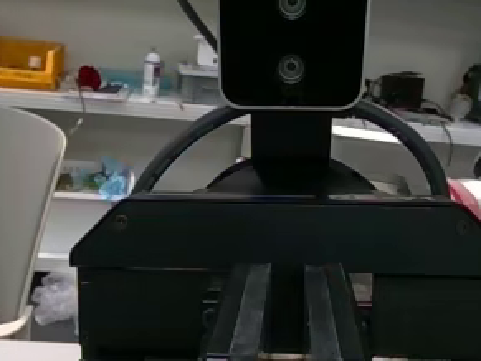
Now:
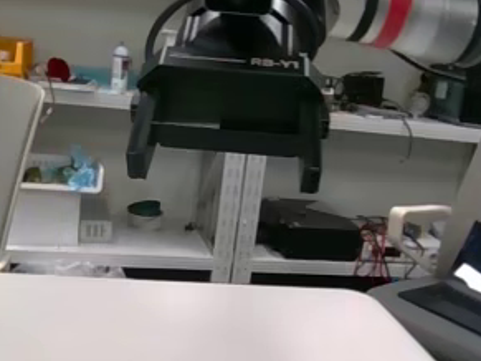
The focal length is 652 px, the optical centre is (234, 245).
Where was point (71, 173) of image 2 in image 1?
[102, 180]
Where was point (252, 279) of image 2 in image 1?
hidden
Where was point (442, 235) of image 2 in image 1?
out of view
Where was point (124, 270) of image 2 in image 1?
hidden
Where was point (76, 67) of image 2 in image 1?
[108, 70]
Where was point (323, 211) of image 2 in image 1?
hidden
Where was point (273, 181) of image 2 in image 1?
hidden
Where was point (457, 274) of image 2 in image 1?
out of view
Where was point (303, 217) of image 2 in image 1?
hidden
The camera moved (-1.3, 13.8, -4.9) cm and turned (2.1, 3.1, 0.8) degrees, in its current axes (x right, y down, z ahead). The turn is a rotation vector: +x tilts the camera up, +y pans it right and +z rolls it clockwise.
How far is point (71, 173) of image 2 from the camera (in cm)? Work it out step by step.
Same point in image 1: (102, 180)
Lens distortion: small
Without the rotation = (102, 180) rotated by (-2.1, -3.1, -0.8) degrees = (65, 206)
Disparity in y = 206 - 173 = 33 px
Pixels from centre = 206 - 245 = -39 px
Depth = (focal length · move down - pixels from centre · move ahead) / disparity = (652 · 13.8 - (-39) · (-4.9)) / 33 = (8997.6 - 191.1) / 33 = 8806.5 / 33 = 266.9 cm
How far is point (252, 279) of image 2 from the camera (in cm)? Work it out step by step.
Same point in image 1: hidden, so can't triangulate
Depth ≈ 313.6 cm
